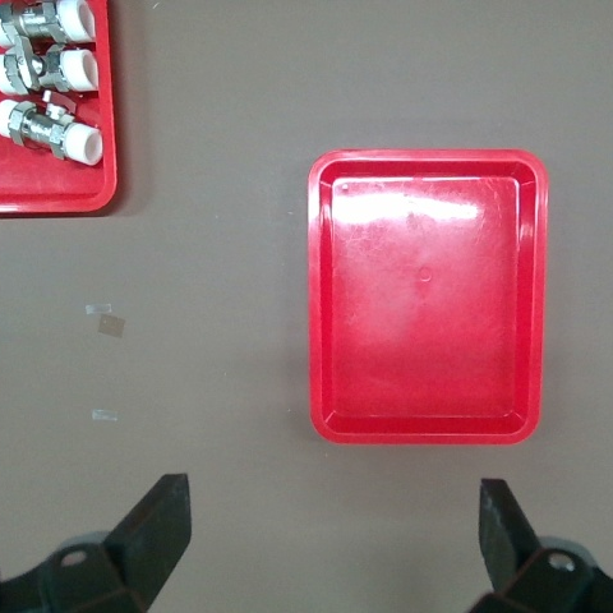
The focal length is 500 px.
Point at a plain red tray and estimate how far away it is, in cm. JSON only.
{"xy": [427, 239], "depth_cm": 57.4}
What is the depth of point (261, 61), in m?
0.560
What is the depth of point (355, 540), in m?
0.615
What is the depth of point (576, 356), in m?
0.586
